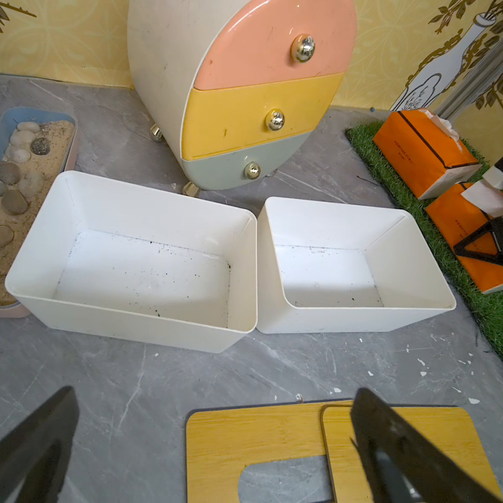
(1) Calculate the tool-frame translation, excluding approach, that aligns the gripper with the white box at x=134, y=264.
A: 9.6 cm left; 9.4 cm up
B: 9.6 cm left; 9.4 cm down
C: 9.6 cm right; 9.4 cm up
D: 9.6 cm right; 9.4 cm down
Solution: B
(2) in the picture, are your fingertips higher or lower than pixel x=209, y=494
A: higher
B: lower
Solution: A
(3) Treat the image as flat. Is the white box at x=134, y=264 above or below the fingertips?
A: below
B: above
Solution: B
